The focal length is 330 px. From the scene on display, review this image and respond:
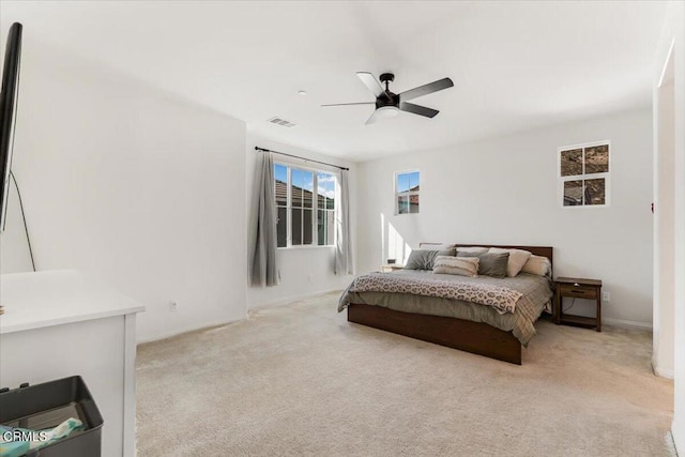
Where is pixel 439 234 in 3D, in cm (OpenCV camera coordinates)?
(161, 11, 545)

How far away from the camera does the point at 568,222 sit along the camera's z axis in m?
4.27

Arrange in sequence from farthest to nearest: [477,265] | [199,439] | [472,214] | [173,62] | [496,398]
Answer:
[472,214], [477,265], [173,62], [496,398], [199,439]

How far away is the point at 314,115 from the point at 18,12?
2.50 metres

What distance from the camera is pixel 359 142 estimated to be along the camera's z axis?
16.8ft

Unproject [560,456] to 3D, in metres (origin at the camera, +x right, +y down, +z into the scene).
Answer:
(1.12, 1.17, 1.67)

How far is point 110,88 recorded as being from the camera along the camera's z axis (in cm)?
315

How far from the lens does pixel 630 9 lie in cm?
207

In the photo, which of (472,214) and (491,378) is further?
(472,214)

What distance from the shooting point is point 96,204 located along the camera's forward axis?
10.1 ft

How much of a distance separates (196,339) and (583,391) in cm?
341

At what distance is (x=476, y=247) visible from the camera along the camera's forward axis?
4.79 meters

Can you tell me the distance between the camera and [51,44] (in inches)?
96.9

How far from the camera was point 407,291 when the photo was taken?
3.44 m

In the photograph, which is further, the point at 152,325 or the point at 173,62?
the point at 152,325

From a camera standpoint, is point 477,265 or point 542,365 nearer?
point 542,365

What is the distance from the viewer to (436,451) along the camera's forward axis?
5.63 feet

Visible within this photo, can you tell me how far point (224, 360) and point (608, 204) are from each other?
4693 millimetres

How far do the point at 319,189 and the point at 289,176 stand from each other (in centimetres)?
71

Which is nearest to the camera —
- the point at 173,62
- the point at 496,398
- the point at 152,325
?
the point at 496,398

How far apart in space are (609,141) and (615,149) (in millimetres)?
121

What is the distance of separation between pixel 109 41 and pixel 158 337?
2.74m

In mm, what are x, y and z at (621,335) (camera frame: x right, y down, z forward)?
(3031, 1164, 3555)
